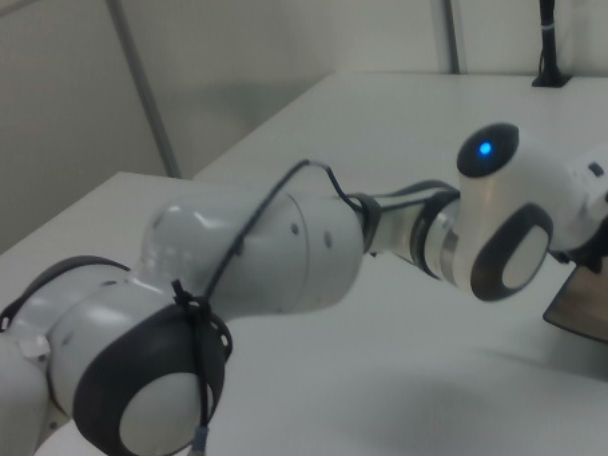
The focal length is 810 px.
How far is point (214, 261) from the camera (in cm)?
61.1
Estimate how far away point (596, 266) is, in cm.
106.2
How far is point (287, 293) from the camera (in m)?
0.655
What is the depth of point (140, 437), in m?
0.552
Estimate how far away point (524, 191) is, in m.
0.804
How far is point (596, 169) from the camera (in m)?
0.885
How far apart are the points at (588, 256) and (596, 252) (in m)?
0.011
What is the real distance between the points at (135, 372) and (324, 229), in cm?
19.3
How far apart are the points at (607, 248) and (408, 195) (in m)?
0.241
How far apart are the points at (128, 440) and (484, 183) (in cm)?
41.1
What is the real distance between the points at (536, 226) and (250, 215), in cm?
31.1
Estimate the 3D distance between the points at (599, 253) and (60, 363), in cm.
59.9
